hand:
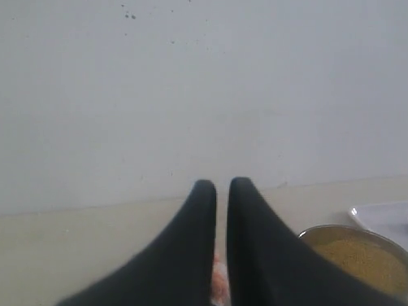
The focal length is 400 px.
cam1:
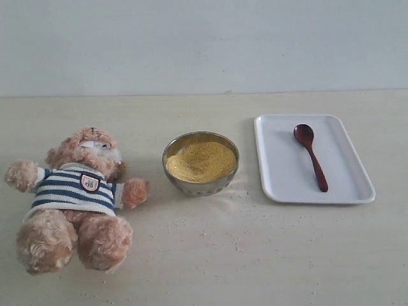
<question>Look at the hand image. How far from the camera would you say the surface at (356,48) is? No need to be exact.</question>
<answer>711 mm</answer>
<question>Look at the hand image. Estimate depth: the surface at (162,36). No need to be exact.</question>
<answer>629 mm</answer>
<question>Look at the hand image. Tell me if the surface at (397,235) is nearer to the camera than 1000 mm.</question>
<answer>yes</answer>
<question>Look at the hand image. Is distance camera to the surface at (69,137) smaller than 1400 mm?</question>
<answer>yes</answer>
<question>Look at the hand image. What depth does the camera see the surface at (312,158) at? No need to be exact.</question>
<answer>787 mm</answer>
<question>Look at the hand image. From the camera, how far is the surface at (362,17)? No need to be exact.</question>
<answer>688 mm</answer>
